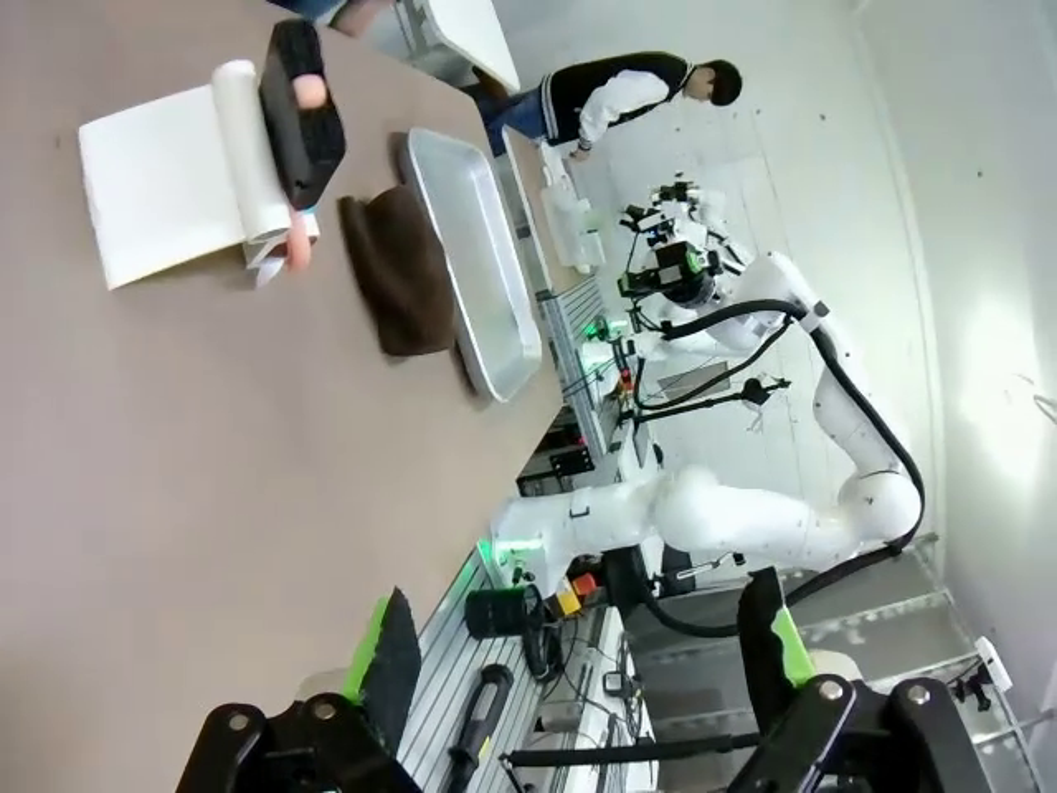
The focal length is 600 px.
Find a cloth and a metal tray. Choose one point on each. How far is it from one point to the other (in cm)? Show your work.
Cloth: pixel (390, 238), depth ≈ 53.9 cm
Metal tray: pixel (450, 172), depth ≈ 80.6 cm
Gap in the image plane ≈ 17.5 cm
Depth gap = 80.6 - 53.9 = 26.7 cm
Distance = sqrt(gap in the image plane^2 + depth gap^2) = sqrt(17.5^2 + 26.7^2) = 31.9 cm
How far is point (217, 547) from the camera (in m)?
0.31
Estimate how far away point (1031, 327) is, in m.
1.90
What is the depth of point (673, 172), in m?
3.34
